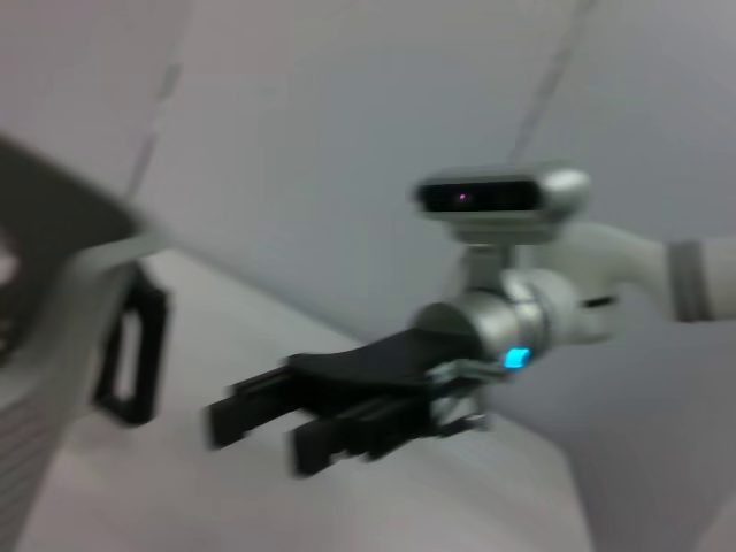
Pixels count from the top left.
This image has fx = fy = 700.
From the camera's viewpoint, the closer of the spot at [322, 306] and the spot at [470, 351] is the spot at [470, 351].
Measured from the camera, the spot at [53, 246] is 27.5 cm away.
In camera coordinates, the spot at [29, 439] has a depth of 23.2 cm.
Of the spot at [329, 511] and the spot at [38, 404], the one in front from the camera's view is the spot at [38, 404].
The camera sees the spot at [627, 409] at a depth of 82.0 cm.
